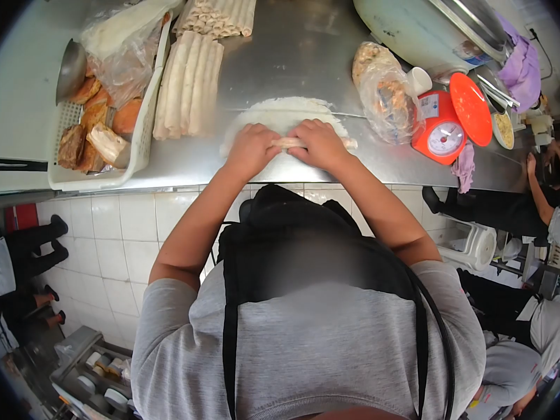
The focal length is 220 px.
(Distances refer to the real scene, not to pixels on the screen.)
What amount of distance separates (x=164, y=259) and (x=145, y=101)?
24.8cm

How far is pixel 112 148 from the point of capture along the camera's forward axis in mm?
295

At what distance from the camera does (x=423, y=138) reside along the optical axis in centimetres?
39.3

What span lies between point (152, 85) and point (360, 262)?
39.1 centimetres

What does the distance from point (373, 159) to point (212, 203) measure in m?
0.340

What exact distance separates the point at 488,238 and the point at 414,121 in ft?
3.467

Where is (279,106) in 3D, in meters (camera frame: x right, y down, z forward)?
(-0.002, -0.202, 0.388)

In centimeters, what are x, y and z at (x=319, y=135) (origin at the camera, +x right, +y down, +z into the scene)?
(6.5, -12.5, 34.3)

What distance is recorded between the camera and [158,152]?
365 millimetres

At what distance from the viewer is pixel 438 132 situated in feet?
1.289

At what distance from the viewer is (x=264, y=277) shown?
185 mm

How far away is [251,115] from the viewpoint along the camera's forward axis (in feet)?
1.270

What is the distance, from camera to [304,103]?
0.394 meters

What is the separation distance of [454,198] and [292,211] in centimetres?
146.1

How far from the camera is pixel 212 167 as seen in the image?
15.92 inches

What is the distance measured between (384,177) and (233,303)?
411mm

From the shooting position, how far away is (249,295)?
0.172m

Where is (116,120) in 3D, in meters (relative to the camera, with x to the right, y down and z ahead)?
(-0.323, -0.175, 0.304)
